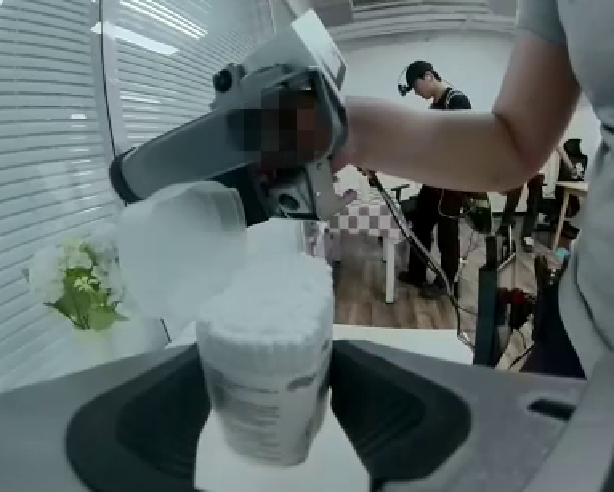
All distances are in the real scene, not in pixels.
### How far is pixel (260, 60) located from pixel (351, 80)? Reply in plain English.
I'd say 4.14 meters.

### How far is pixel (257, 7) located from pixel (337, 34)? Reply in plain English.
I'd say 2.79 meters.

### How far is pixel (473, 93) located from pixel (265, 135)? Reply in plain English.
I'd say 4.57 meters.

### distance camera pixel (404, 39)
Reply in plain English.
2.99 meters, roughly.

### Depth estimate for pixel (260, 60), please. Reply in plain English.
About 0.14 meters from the camera.

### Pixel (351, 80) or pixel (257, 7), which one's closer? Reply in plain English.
It's pixel (257, 7).

